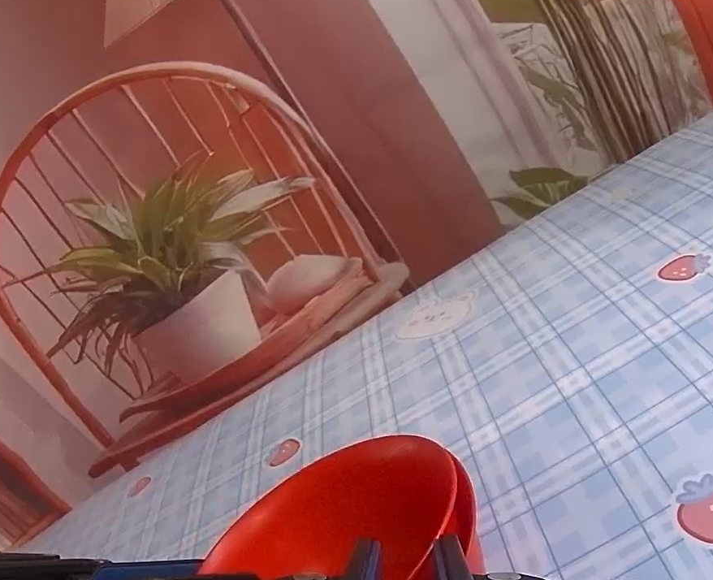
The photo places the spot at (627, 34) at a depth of 55.8 centimeters.
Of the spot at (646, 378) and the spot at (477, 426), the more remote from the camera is the spot at (477, 426).
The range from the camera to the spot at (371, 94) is 58.4 centimeters.
